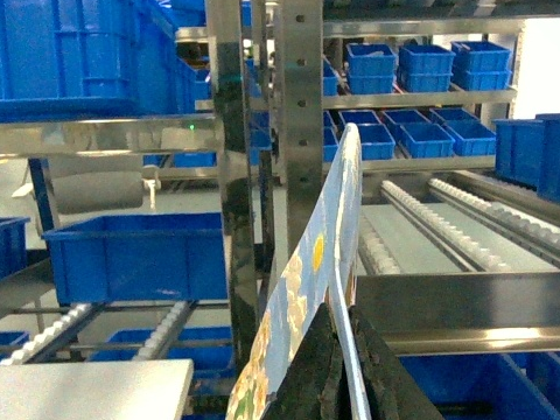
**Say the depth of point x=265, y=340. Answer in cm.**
18.0 centimetres or so.

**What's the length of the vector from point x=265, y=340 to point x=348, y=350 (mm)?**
They're about 103 millimetres apart.

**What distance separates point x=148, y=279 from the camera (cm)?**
About 109.3 centimetres from the camera.

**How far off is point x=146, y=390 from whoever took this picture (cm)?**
Close to 62.0 centimetres.

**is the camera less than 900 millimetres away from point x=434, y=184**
No

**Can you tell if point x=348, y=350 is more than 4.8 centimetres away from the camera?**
Yes

